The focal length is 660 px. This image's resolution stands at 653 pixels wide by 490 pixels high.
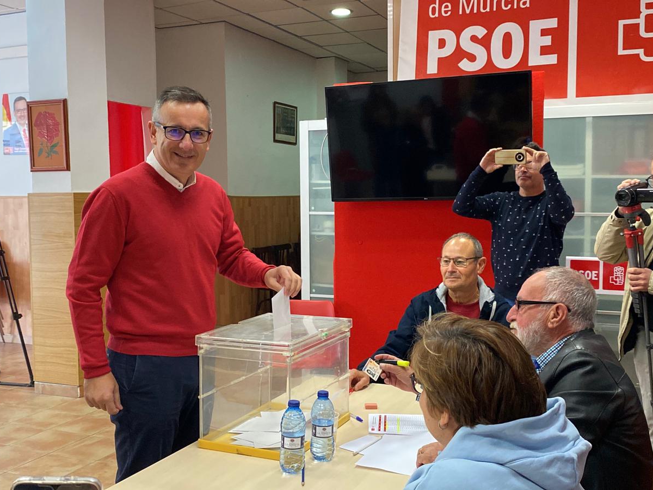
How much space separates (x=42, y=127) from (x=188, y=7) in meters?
2.14

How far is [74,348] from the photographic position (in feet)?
17.0

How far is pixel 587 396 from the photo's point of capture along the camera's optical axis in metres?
1.64

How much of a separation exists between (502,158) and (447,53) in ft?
4.34

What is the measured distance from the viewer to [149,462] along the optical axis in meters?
2.21

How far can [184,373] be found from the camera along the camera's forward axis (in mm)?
2238

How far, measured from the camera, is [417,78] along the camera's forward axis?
171 inches

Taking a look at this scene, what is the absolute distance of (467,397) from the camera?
121cm

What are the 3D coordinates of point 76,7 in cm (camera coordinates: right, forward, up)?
(-193, 514, 184)

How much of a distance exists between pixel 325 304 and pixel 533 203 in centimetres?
133

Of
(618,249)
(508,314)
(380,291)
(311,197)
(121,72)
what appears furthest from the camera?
(121,72)

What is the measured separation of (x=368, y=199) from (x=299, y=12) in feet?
11.6

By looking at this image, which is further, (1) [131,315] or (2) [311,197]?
(2) [311,197]

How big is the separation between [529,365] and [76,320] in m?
1.46

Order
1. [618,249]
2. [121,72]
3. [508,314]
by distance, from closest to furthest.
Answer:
[508,314]
[618,249]
[121,72]

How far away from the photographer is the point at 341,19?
6.98 m

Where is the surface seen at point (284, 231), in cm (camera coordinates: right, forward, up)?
(-53, 836, 17)

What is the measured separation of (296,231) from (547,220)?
572 centimetres

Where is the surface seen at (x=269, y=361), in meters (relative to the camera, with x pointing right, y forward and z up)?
(-0.17, 2.03, -0.36)

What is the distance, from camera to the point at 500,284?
3.21m

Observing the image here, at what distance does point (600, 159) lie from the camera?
4.12 meters

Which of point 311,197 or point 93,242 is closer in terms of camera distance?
point 93,242

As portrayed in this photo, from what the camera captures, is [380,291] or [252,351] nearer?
[252,351]
